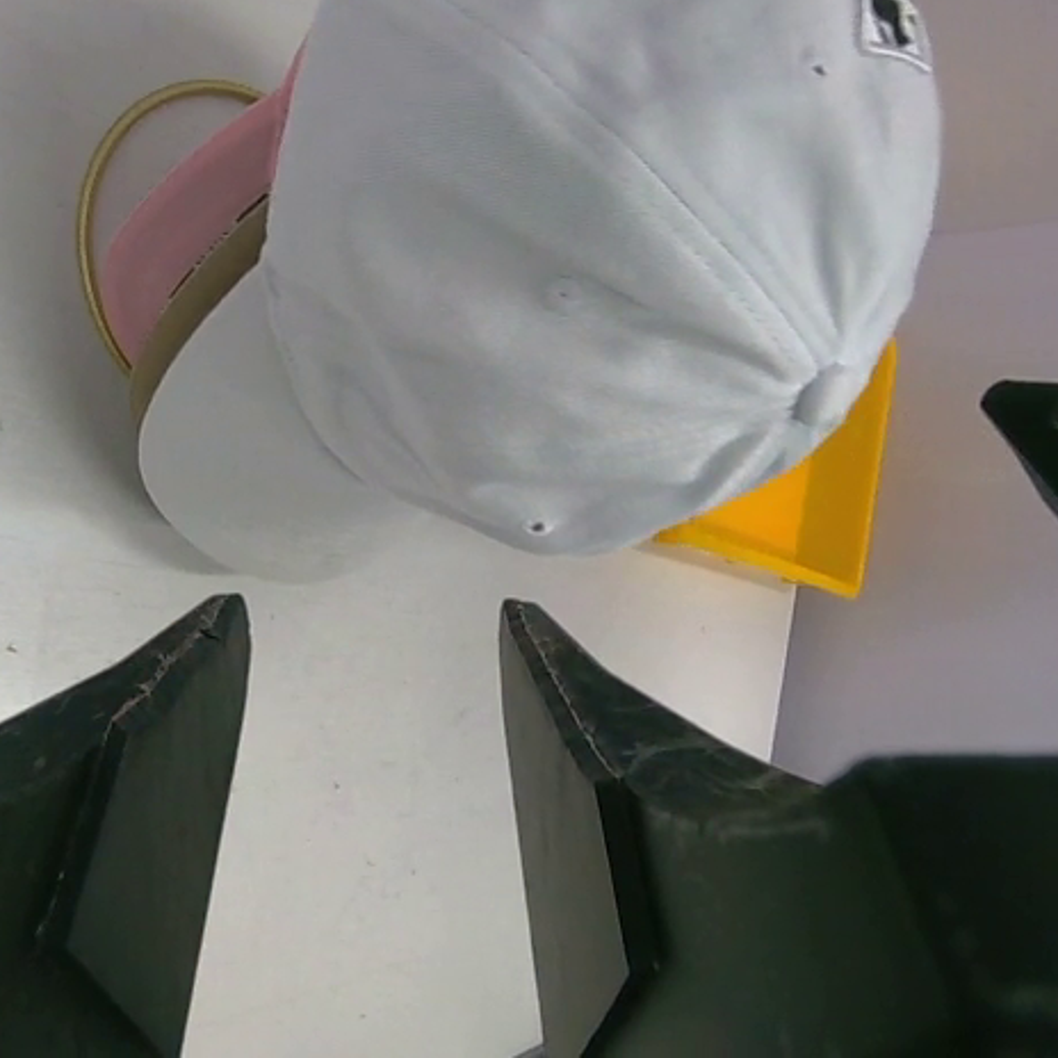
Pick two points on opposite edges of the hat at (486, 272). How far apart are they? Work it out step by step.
Real span ≈ 24.6 cm
Edge pixels: (101, 272), (915, 272)
Span in the image = 915 - 101 = 814 px
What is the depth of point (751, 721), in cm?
83.1
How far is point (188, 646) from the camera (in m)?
0.117
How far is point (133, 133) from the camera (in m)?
0.341
